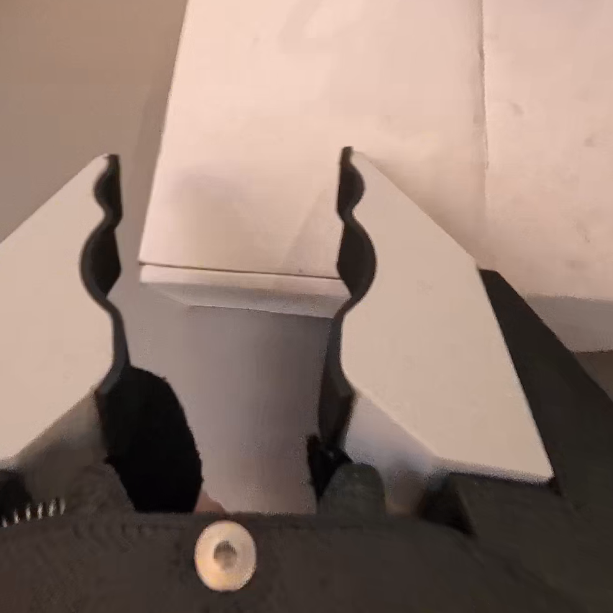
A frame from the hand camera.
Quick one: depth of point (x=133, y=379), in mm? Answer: Somewhere near 201 millimetres.
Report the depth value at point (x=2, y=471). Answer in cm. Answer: Maybe 6.1 centimetres.
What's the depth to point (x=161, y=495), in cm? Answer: About 19.2 centimetres.
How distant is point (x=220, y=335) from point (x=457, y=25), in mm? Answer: The distance is about 140 millimetres.
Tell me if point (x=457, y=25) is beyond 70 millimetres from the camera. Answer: Yep.
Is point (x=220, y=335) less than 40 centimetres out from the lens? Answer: Yep.
